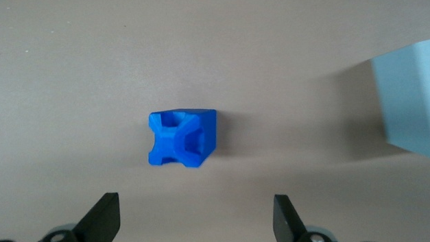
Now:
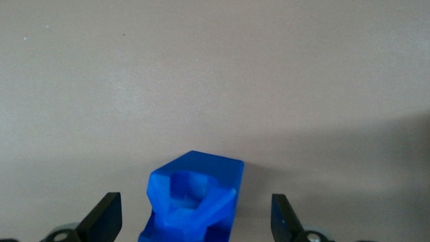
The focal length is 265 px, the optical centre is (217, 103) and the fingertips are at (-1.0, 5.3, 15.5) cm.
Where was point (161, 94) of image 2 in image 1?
[154, 68]
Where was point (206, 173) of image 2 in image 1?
[183, 111]
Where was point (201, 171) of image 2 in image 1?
[181, 110]
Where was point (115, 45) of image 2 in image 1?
[119, 34]
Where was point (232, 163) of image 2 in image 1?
[207, 110]
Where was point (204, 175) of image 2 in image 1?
[182, 111]
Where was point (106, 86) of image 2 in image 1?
[114, 64]
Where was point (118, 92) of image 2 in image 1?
[123, 68]
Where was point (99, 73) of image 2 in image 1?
[108, 55]
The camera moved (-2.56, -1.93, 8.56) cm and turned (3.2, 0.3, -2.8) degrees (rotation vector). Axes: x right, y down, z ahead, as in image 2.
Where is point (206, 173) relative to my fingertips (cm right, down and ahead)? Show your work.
Same point in image 1: (183, 111)
Lens distortion: small
Without the rotation = (183, 111) rotated by (-3.2, -0.3, 2.8) degrees = (181, 124)
Parallax in y = 124 - 173 = -49 px
Pixels from centre = 124 - 103 = 21 px
Depth = (focal length * move down - pixels from centre * move ahead) / parallax = (265 * (-1.93) - 21 * 8.56) / (-49) = (-511.45 - 179.76) / (-49) = -691.21 / (-49) = 14.1 cm
Right of the camera = (x - centre x) * depth / focal length = (206 - 217) * 14.1 / 265 = -0.6 cm
Down from the camera = (y - centre y) * depth / focal length = (173 - 103) * 14.1 / 265 = 3.7 cm
Offset = (right, down, depth) - fingertips = (-0.6, 3.7, 14.1) - (-1.0, 5.3, 15.5) = (0.4, -1.6, -1.4) cm
Between the fingers? maybe
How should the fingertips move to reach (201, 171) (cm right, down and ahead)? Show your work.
Same point in image 1: (181, 110)
Lens distortion: small
Without the rotation = (181, 110) rotated by (-3.2, -0.3, 2.8) degrees = (179, 123)
Parallax in y = 123 - 171 = -48 px
Pixels from centre = 123 - 103 = 20 px
Depth = (focal length * move down - pixels from centre * move ahead) / parallax = (265 * (-1.93) - 20 * 8.56) / (-48) = (-511.45 - 171.2) / (-48) = -682.65 / (-48) = 14.2 cm
Right of the camera = (x - centre x) * depth / focal length = (201 - 217) * 14.2 / 265 = -0.9 cm
Down from the camera = (y - centre y) * depth / focal length = (171 - 103) * 14.2 / 265 = 3.6 cm
Offset = (right, down, depth) - fingertips = (-0.9, 3.6, 14.2) - (-1.0, 5.3, 15.5) = (0.1, -1.7, -1.3) cm
Between the fingers? no
